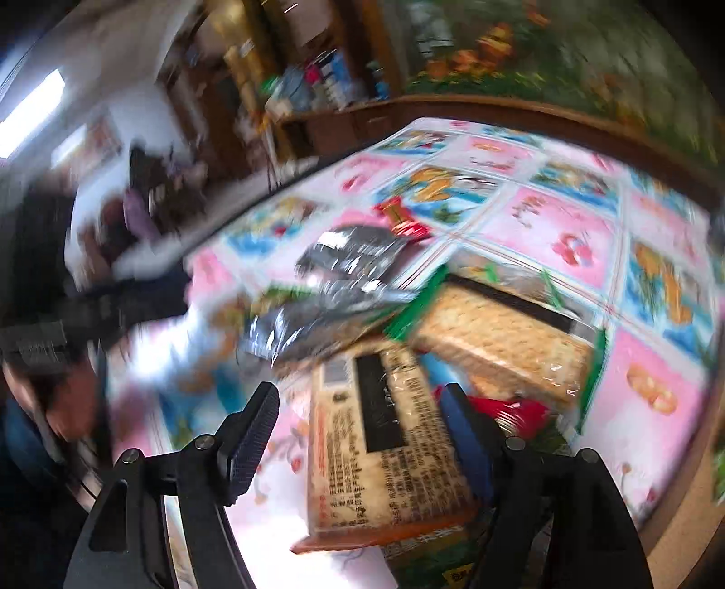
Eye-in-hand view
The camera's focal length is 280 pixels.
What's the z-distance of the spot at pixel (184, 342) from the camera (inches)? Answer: The camera is 9.1 in from the spot at pixel (184, 342).
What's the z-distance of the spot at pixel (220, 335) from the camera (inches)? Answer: The camera is 8.8 in from the spot at pixel (220, 335).
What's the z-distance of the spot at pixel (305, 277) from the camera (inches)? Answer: The camera is 9.6 in from the spot at pixel (305, 277).
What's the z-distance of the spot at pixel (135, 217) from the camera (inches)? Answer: The camera is 87.7 in from the spot at pixel (135, 217).
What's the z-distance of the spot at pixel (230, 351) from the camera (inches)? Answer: The camera is 8.2 in from the spot at pixel (230, 351).
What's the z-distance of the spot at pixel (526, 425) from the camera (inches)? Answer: The camera is 3.8 in from the spot at pixel (526, 425).
